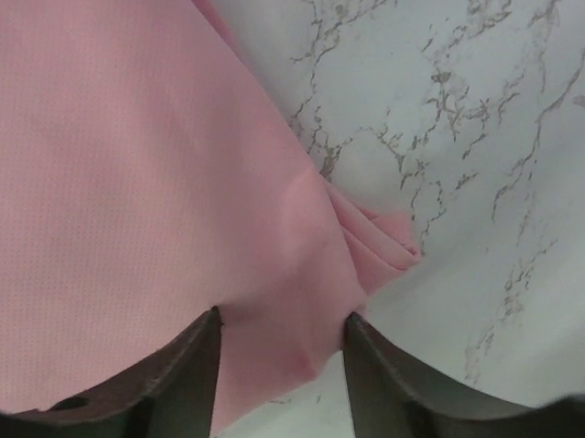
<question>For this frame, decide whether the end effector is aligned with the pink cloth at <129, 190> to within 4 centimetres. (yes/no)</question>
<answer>No</answer>
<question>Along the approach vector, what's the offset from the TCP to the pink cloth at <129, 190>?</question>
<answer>Roughly 2.0 centimetres</answer>
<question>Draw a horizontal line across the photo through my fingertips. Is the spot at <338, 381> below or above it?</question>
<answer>Below</answer>
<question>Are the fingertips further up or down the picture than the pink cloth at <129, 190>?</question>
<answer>Down</answer>
